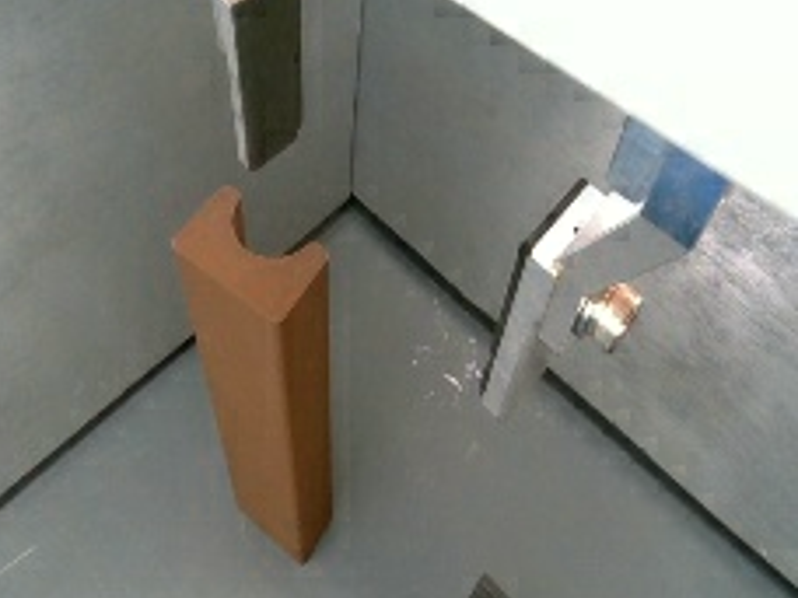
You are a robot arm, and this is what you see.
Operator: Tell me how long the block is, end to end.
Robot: 14.8 centimetres.
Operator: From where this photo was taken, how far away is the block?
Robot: 17.4 centimetres.
